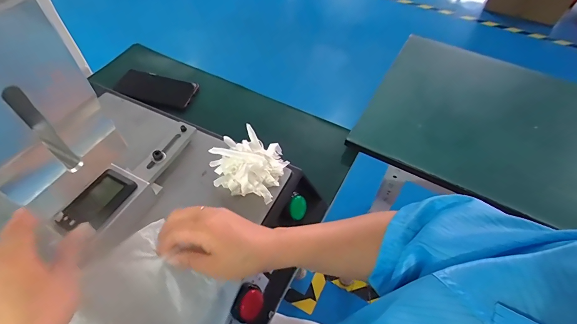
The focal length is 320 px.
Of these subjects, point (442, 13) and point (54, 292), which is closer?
point (54, 292)

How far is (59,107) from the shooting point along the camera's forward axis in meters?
0.253

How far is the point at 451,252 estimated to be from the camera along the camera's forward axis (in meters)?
0.280

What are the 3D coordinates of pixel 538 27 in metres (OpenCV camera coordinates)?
(1.586, -0.853, 2.020)

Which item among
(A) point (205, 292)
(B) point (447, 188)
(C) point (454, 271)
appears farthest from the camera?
(B) point (447, 188)

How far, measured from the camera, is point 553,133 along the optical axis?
27.00 inches

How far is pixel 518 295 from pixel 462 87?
57.8 centimetres

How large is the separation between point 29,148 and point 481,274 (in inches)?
14.01

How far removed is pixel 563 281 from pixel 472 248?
0.071 metres

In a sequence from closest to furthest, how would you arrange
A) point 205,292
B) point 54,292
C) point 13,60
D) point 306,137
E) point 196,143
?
point 13,60
point 54,292
point 205,292
point 196,143
point 306,137

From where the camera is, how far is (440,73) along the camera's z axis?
699mm

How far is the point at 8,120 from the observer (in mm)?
224

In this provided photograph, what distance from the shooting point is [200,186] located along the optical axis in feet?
1.427

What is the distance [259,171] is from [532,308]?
0.993 feet

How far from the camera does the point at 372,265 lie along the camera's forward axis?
36.0 cm

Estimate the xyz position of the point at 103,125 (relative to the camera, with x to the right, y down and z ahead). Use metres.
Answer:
(-0.172, -0.034, 0.296)

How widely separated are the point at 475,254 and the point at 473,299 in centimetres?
4.7

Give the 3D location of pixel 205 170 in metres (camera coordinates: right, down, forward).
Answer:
(-0.117, 0.013, 0.452)

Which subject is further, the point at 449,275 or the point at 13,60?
the point at 449,275

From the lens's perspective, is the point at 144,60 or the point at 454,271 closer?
the point at 454,271

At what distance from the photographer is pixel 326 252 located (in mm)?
369

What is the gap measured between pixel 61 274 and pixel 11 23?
212 mm

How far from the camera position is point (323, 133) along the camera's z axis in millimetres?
618
